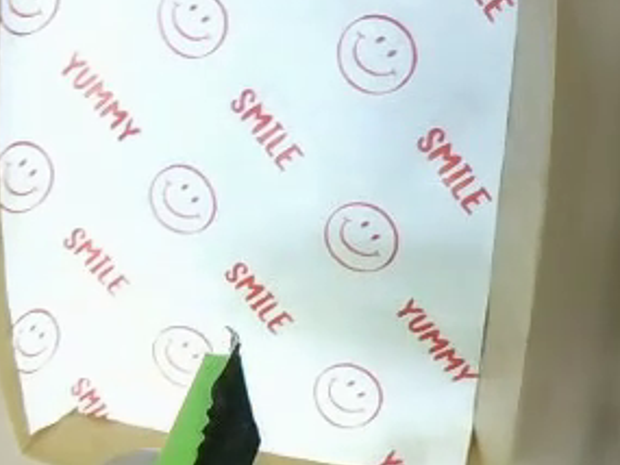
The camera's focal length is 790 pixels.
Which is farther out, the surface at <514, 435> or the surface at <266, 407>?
The surface at <266, 407>
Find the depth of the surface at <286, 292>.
7.8 in
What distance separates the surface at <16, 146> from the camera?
7.6 in
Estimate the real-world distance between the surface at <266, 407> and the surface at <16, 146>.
3.7 in
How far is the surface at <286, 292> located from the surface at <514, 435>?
2.6 in
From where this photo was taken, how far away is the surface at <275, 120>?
7.1 in
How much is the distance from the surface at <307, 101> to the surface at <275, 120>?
0.4 in
